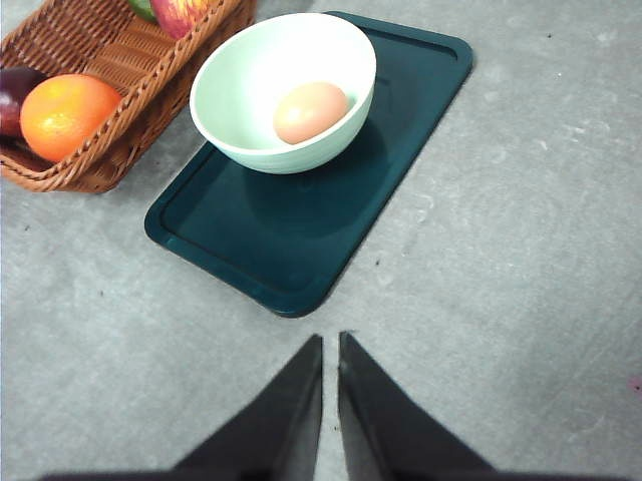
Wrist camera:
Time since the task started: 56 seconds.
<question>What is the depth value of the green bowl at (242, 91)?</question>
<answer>350 mm</answer>
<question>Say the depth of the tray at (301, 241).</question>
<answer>319 mm</answer>
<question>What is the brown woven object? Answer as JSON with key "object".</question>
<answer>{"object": "basket"}</answer>
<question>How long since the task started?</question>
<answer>56 seconds</answer>
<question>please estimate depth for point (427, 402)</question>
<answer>258 mm</answer>
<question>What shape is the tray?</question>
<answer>The tray is rectangular with rounded corners.</answer>
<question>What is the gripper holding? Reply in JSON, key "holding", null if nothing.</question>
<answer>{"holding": null}</answer>
